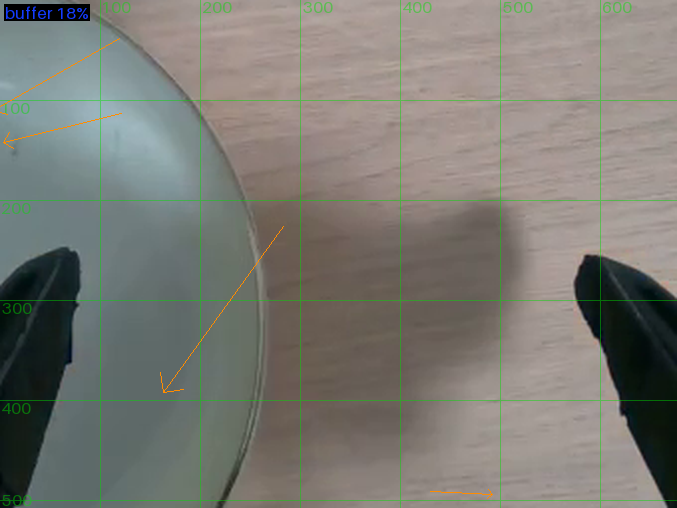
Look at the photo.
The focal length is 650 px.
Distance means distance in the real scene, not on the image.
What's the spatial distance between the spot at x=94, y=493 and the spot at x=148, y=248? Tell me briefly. Around 6 cm.
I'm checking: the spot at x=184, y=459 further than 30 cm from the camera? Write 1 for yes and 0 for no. 0
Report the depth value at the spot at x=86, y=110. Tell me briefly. 15 cm or so.
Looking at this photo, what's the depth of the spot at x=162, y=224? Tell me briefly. Somewhere near 15 cm.
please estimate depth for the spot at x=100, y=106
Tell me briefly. Maybe 15 cm.
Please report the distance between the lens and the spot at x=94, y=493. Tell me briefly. 14 cm from the camera.
